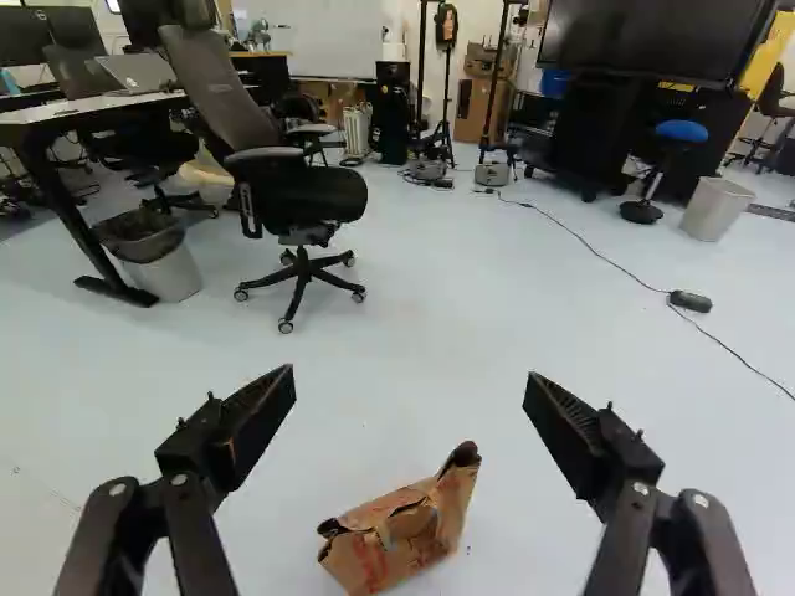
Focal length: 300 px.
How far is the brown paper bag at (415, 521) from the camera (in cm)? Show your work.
Actual span ≈ 34.5 cm
Endpoints: (328, 571), (474, 489)
Span in the image = √((474 − 328)² + (571 − 489)²) = 167 px
Depth = focal length × actual span / span in the image = 300 × 34.5 / 167 = 62.0 cm
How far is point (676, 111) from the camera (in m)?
2.503
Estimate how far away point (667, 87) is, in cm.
245.1
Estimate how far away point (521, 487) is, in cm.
92.2
